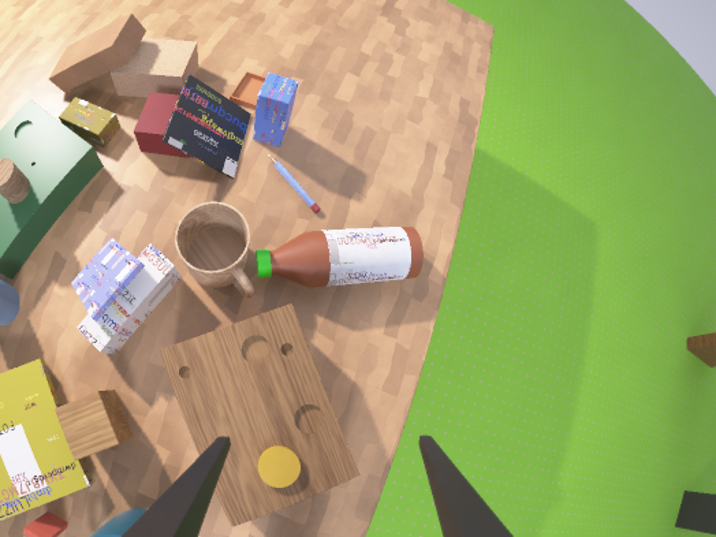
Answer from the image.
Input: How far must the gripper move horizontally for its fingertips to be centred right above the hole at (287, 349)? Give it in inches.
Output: 2.1 in
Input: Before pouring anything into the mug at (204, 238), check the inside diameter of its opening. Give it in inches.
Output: 2.7 in
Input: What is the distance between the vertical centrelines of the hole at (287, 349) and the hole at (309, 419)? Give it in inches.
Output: 2.6 in
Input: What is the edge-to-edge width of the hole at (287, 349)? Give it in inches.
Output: 0.5 in
